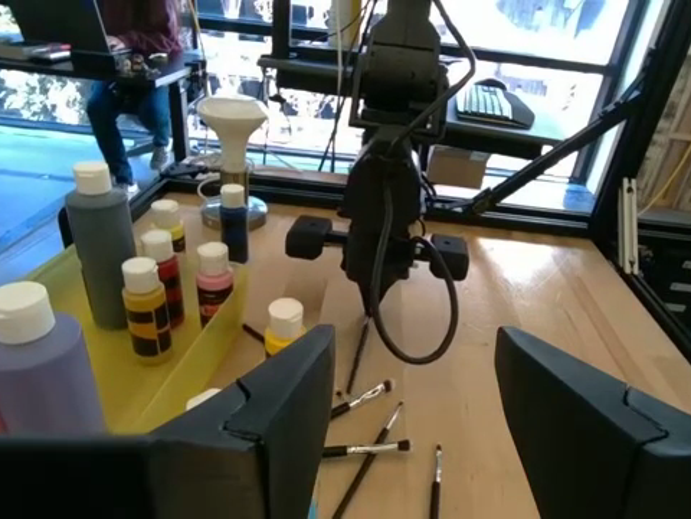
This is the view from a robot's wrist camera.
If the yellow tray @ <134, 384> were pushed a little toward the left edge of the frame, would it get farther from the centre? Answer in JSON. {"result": "yes"}
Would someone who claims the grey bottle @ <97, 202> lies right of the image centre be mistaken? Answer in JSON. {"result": "yes"}
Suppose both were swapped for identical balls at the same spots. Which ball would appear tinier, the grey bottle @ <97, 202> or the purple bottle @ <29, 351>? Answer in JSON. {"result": "the grey bottle"}
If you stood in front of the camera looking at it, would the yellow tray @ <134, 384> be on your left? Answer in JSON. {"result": "no"}
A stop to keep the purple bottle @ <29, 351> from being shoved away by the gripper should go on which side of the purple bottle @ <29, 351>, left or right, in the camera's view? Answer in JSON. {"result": "left"}
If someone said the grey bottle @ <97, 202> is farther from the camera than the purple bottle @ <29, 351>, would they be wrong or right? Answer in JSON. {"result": "right"}
